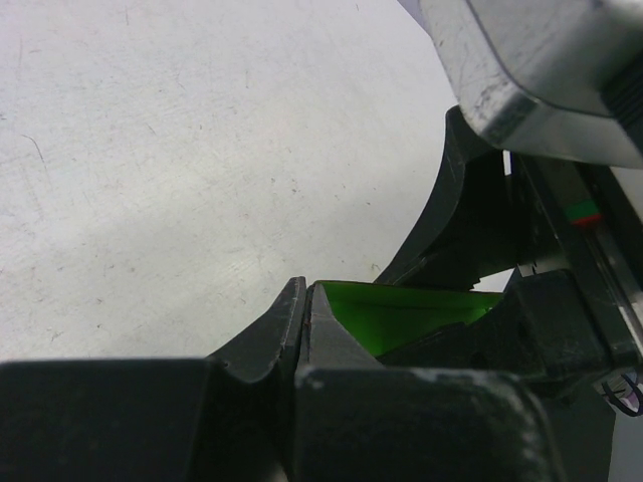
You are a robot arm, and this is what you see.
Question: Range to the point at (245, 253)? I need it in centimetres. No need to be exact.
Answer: 26 centimetres

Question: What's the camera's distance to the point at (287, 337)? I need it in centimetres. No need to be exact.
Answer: 9 centimetres

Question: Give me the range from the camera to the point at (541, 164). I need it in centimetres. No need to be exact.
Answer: 10 centimetres

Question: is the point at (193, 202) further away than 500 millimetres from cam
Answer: no

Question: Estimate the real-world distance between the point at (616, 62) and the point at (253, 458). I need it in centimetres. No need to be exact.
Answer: 7 centimetres

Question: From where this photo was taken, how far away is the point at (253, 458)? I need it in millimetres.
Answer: 58 millimetres

